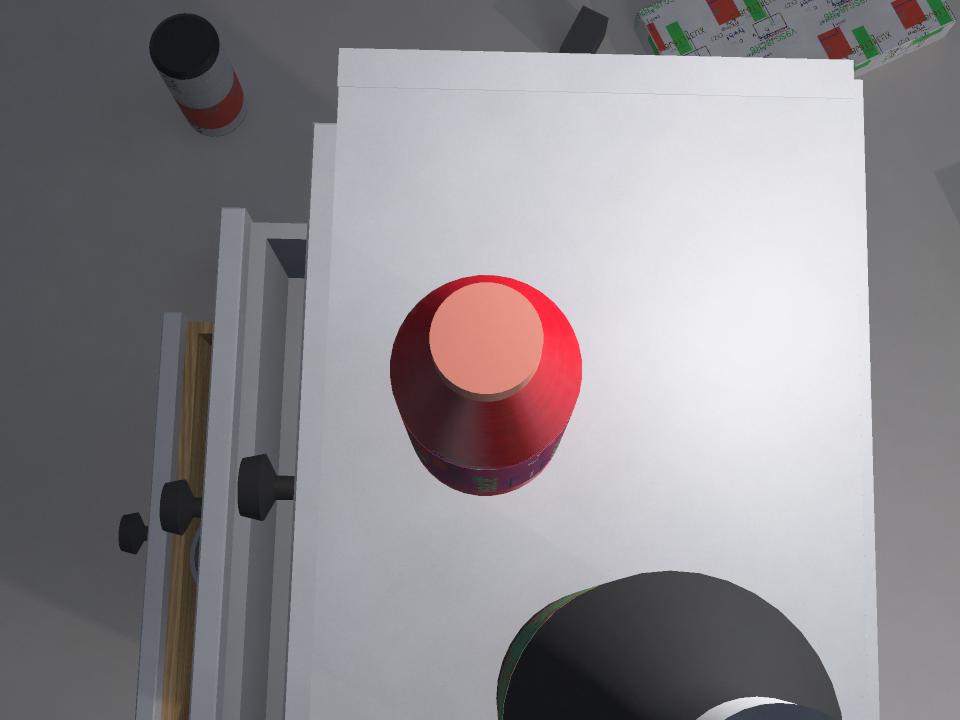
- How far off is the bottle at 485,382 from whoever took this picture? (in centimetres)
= 36.5
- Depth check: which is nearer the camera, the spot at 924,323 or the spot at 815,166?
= spot at 815,166
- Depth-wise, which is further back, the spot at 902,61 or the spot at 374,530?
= spot at 902,61
